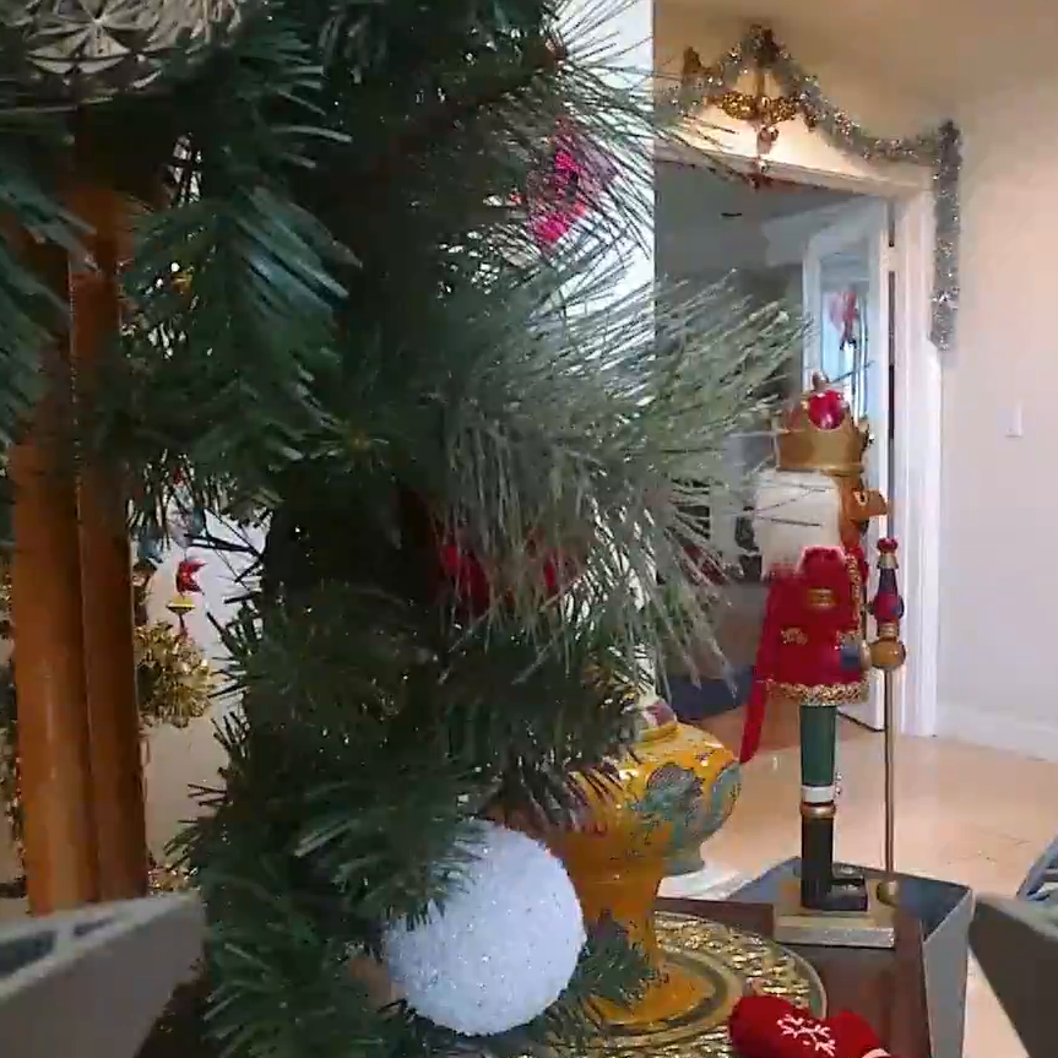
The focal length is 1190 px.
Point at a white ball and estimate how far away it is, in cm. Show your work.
Position in the image: (492, 953)
Endpoints: (429, 1020), (557, 860)
Size in pixels = √((557 - 429)² + (1020 - 860)²) = 205 px
Physical size ≈ 6.7 cm
Depth = focal length × physical size / size in pixels = 1190 × 6.7 / 205 = 38.9 cm
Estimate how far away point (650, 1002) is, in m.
0.69
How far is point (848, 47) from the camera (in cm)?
365.7
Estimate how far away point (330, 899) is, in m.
0.33
